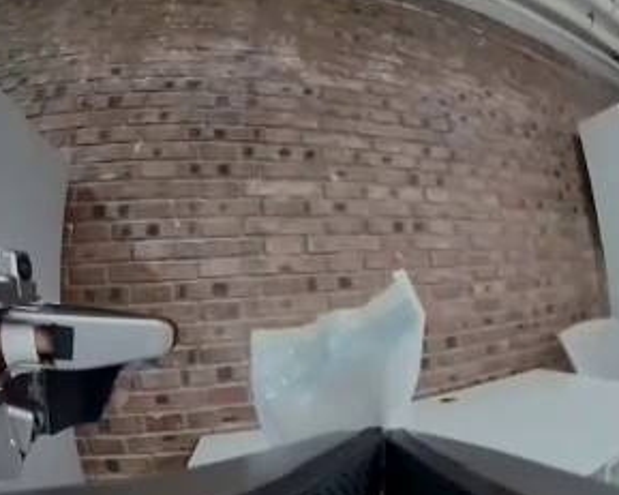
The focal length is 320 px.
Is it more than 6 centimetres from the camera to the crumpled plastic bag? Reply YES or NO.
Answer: YES
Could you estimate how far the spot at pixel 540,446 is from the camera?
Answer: 49.3 centimetres
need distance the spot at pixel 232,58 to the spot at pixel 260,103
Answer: 20.7 centimetres
